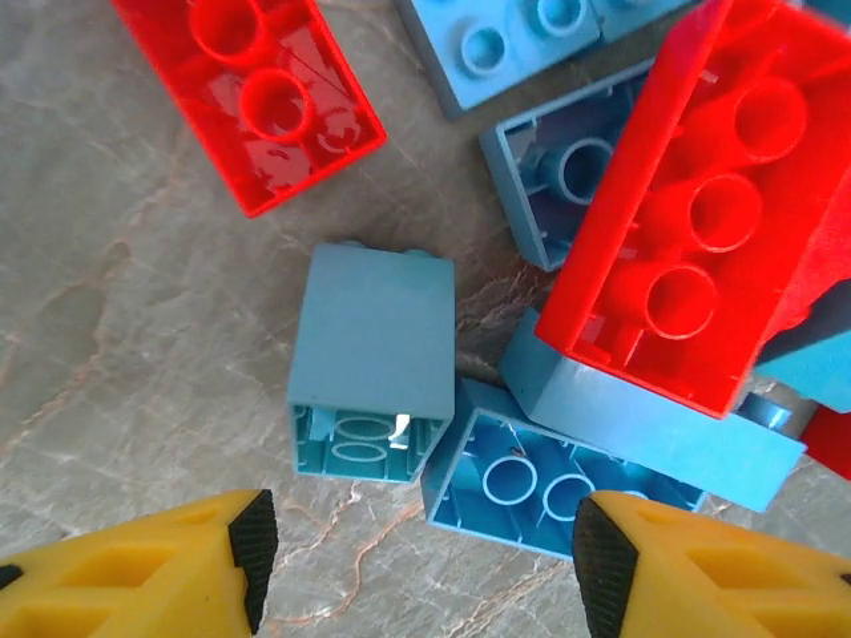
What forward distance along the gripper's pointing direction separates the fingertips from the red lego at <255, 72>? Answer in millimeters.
38 mm

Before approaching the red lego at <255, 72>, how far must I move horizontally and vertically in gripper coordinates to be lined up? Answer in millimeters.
32 mm to the left, 71 mm up

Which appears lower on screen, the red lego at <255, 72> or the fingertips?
the fingertips

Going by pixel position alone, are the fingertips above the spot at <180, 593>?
yes

